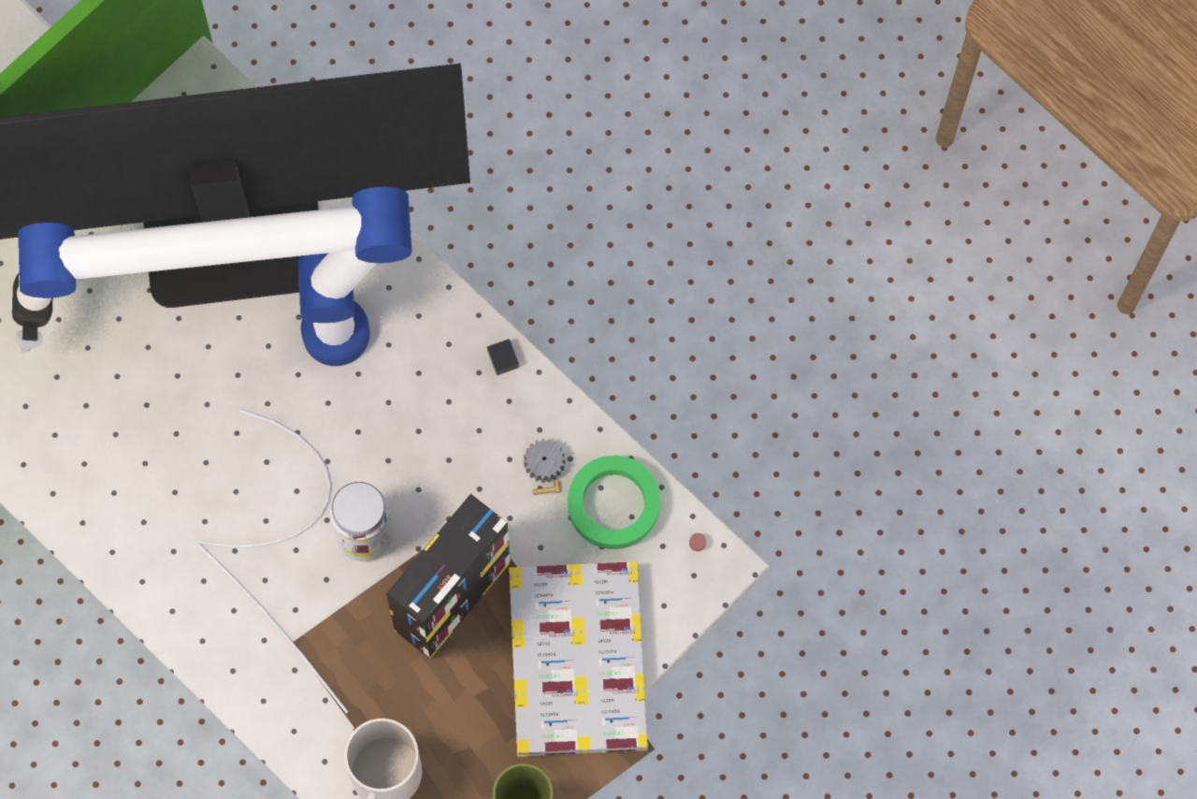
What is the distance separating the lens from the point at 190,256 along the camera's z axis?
3.873 meters

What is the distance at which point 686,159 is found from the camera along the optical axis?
5.244 meters

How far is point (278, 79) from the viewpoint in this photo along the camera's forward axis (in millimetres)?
5275

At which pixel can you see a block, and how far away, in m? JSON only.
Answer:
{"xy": [502, 356], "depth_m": 4.233}

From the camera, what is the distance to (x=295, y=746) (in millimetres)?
4110

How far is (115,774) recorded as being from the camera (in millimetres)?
4967

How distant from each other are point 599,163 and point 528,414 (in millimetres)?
1084

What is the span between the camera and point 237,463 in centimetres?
420.9

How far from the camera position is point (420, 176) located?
4162 mm

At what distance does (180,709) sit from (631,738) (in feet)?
3.664

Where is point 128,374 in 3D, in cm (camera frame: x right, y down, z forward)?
(-58.4, -3.1, 424.0)

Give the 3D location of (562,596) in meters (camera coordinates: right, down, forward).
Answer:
(-0.044, 0.239, 4.138)

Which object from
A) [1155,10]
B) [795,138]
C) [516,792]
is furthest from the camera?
[795,138]

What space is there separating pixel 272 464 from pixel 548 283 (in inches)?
41.77

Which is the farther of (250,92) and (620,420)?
(620,420)

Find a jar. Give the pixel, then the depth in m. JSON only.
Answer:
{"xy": [361, 521], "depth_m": 4.050}

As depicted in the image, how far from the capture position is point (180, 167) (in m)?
4.026

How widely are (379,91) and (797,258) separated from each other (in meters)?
1.438

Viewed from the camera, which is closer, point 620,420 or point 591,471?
point 591,471
